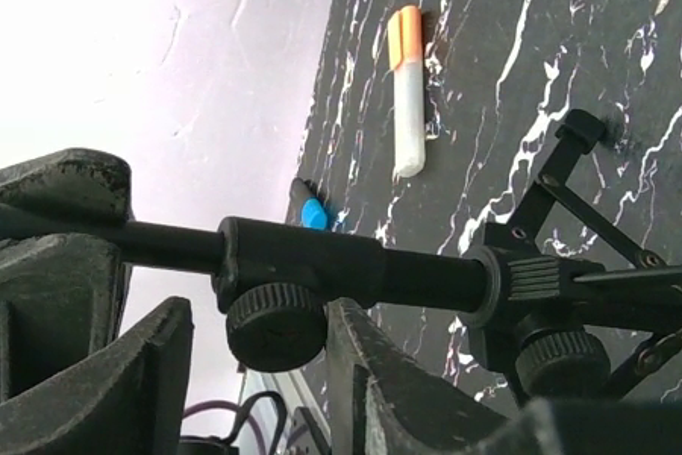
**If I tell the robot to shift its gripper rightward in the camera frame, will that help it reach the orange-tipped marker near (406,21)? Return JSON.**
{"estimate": "yes"}

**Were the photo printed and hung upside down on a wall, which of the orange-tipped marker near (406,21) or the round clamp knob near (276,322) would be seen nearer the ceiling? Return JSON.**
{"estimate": "the round clamp knob"}

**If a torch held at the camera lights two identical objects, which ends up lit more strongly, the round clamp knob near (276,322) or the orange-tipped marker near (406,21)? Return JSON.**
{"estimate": "the round clamp knob"}

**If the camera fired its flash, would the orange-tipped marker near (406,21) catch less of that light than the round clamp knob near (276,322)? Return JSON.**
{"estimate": "yes"}

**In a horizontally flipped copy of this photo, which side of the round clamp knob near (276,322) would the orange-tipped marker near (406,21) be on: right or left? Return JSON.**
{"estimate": "left"}

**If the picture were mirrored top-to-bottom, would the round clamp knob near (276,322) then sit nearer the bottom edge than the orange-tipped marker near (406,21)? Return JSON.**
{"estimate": "no"}

